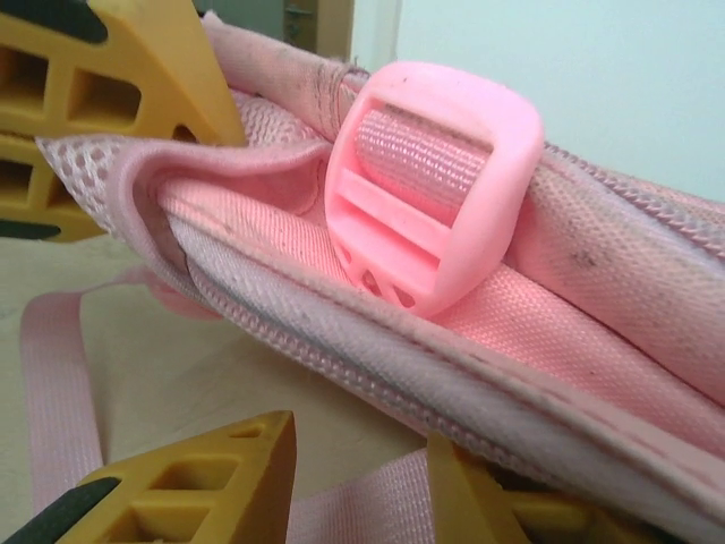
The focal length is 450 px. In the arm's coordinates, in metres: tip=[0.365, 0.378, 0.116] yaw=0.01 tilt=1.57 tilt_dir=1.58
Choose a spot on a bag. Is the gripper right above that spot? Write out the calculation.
Bag: pixel (568, 363)
Going straight down, the gripper lands at: (363, 430)
Offset right in the picture ≈ 0.029 m
Offset up in the picture ≈ -0.014 m, after correcting for the viewing angle (in raw pixels, the point is above the landing spot)
Picture right, in the arm's axes = (cos(yaw), sin(yaw)) = (cos(0.01), sin(0.01)) = (1.000, 0.010)
Picture up, in the arm's axes = (-sin(yaw), cos(yaw)) = (-0.010, 1.000)
Move = offset right × picture right + offset up × picture up = 0.029 × (1.000, 0.010) + (-0.014) × (-0.010, 1.000) = (0.029, -0.014) m
Target = tip + move = (0.365, 0.378) + (0.029, -0.014) = (0.394, 0.364) m
Distance to move = √(0.029² + (-0.014)²) = 0.032 m
Lined up (within 0.02 m)? 0.032 ≥ 0.02, so no
